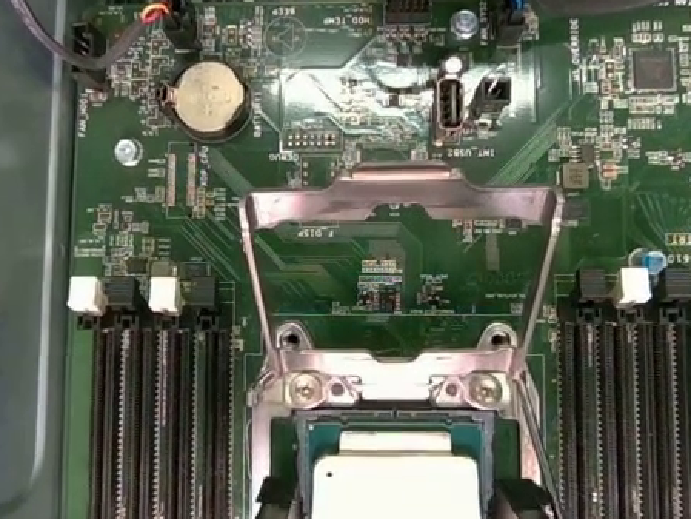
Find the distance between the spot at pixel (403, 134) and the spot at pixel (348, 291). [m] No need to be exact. Approx. 0.05 m.
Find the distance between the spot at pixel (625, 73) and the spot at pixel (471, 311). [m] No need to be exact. Approx. 0.08 m.
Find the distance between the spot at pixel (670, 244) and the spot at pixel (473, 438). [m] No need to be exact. Approx. 0.07 m.
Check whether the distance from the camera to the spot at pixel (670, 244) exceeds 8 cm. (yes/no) Yes.
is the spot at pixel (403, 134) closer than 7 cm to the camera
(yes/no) No.
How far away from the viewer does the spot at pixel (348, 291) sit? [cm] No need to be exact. Approx. 17 cm.
